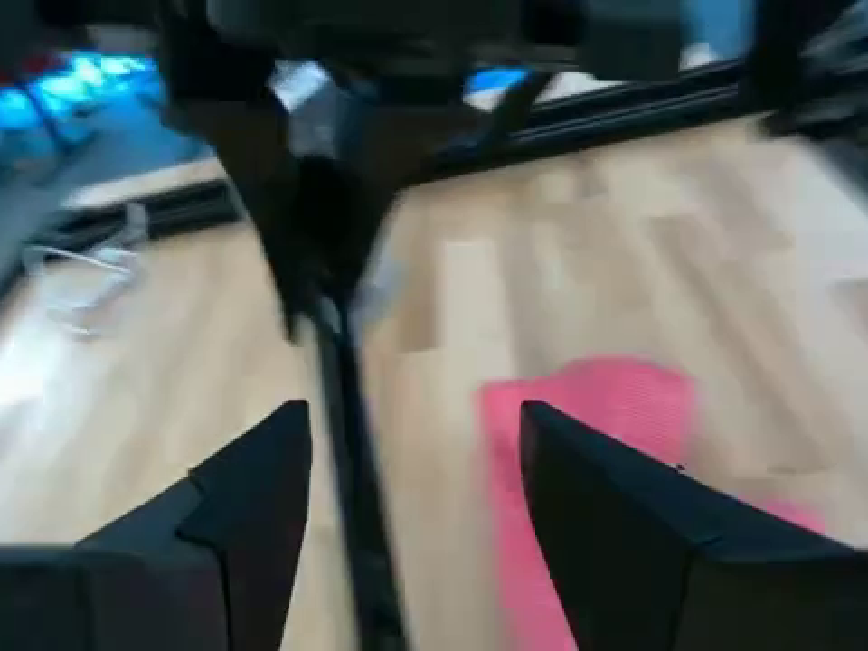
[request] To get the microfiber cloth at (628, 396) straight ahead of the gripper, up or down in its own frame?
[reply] You'd move down.
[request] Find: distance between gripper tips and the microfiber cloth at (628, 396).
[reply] It measures 0.18 metres.
